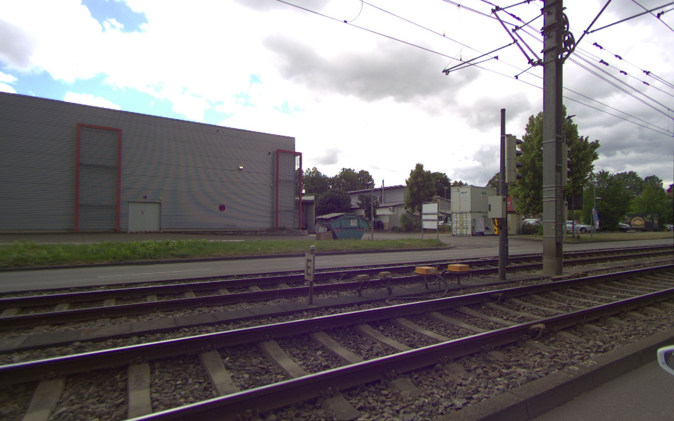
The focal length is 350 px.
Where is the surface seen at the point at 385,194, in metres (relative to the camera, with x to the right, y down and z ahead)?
(9.13, -3.47, 68.16)

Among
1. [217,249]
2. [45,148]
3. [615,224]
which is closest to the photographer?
[217,249]

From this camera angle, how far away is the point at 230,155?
31353 millimetres

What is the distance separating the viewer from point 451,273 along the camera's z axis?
28.5 feet

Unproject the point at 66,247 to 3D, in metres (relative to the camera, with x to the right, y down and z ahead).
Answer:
(-10.76, 1.30, 13.64)

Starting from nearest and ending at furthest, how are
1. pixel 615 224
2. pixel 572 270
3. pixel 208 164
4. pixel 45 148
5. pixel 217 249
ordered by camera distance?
pixel 572 270
pixel 217 249
pixel 45 148
pixel 208 164
pixel 615 224

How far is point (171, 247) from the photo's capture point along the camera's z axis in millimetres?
14595

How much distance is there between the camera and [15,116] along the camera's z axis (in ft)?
76.4

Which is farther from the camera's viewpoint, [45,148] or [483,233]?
[483,233]

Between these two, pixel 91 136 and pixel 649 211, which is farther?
pixel 649 211

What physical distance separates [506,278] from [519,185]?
1030 inches

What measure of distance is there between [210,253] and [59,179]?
58.6 ft

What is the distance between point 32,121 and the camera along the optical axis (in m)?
23.7

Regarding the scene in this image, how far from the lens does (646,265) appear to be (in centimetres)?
981

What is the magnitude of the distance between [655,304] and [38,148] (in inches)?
1270

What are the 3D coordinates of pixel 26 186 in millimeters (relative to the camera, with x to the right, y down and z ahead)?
(-21301, -1751, 23512)

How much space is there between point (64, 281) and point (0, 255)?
20.8 ft

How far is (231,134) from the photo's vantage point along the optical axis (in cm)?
3140

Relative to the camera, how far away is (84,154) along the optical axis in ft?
83.0

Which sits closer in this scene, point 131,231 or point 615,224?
point 131,231

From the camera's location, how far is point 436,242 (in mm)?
21850

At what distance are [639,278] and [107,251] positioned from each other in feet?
55.2

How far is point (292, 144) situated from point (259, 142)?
11.6 ft
